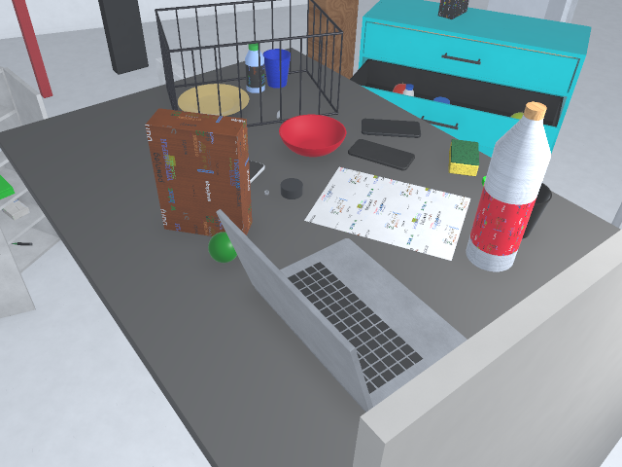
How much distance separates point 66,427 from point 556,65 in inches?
80.63

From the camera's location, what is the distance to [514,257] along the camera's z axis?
104.5 centimetres

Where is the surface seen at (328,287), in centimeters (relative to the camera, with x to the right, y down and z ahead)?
(2.9, 9.4, 98.8)

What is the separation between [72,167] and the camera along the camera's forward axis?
1.27 meters

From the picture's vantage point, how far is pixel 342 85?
160.8 cm

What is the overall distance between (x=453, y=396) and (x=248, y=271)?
640 mm

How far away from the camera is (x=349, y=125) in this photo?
1436 millimetres

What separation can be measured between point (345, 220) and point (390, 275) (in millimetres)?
183

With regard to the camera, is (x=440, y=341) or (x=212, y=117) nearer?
(x=440, y=341)

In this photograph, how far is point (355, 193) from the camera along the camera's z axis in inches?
48.04

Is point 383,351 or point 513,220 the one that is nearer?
point 383,351

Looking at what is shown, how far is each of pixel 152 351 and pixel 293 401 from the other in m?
0.24

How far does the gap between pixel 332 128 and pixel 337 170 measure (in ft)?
0.46

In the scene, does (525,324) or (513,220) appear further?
(513,220)

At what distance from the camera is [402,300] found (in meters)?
0.97

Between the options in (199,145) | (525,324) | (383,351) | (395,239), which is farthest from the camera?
(395,239)

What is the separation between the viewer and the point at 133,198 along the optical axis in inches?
46.67

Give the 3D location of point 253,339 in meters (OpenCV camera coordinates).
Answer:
(-0.093, 0.170, 0.914)

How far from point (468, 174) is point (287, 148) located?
1.383 ft

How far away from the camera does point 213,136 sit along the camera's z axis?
0.95m

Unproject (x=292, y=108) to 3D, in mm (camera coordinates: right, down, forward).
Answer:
(-50, -329, 1498)

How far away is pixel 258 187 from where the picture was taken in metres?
1.23

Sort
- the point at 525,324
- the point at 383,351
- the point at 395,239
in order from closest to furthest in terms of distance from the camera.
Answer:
the point at 525,324 → the point at 383,351 → the point at 395,239
